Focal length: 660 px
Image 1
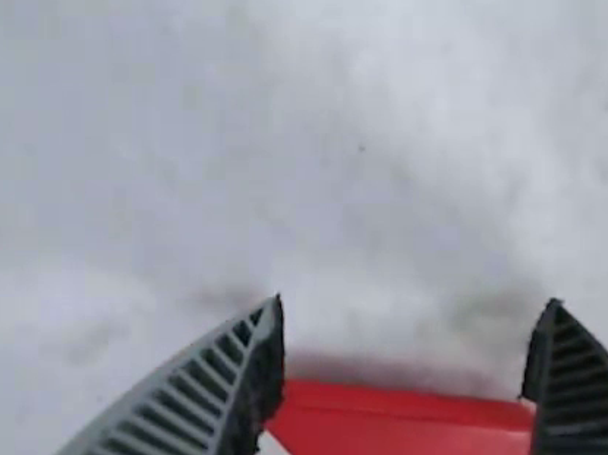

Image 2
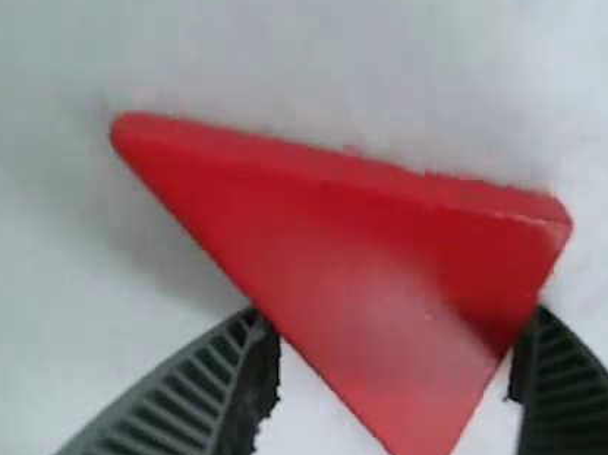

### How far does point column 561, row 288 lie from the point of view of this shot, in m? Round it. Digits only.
0.13

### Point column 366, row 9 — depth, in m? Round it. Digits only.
0.10

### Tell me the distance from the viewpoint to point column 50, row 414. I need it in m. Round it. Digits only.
0.16

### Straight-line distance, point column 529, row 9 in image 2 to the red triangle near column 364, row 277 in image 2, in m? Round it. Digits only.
0.05

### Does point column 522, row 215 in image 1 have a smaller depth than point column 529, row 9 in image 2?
No

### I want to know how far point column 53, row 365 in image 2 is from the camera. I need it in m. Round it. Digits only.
0.15

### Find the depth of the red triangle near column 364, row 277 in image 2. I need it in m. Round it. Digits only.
0.11

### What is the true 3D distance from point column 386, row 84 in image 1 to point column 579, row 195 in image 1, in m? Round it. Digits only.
0.04

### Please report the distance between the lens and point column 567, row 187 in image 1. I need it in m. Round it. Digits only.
0.11

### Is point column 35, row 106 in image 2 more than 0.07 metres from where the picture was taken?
Yes

